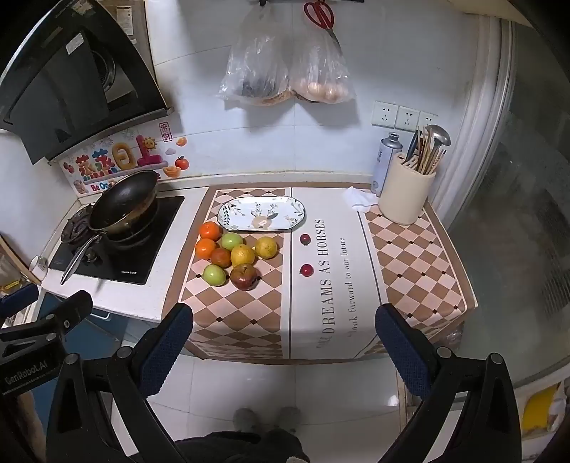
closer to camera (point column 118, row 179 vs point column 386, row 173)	Point column 386, row 173
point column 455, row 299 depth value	473 millimeters
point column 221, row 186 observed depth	824 millimeters
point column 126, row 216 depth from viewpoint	516 millimeters
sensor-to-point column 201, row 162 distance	764 millimeters
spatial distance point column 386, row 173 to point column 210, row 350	822 millimeters
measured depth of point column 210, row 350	599 millimeters
